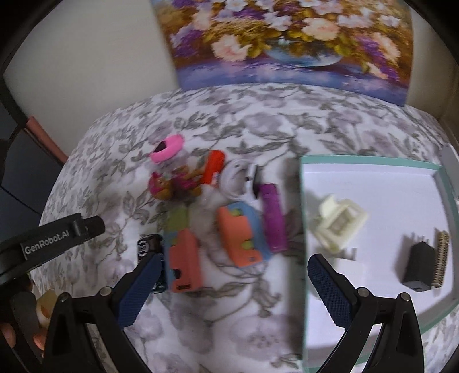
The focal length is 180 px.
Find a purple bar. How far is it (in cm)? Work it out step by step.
Location: (274, 218)
Endpoints: (263, 219), (283, 216)
Apparent span = sqrt((283 - 263)**2 + (219 - 216)**2) = 20 px
Actual span ~ 2.1 cm
Distance from the camera = focal length * actual span / apparent span = 180 * 2.1 / 20 = 18.9 cm
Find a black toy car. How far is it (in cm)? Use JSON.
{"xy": [149, 247], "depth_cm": 18.1}
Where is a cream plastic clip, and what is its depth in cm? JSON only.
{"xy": [341, 224], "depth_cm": 14.4}
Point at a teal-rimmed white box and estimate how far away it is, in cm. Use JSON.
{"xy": [373, 166], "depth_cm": 17.7}
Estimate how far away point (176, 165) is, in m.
0.26
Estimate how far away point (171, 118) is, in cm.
33.6
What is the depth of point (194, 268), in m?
0.17
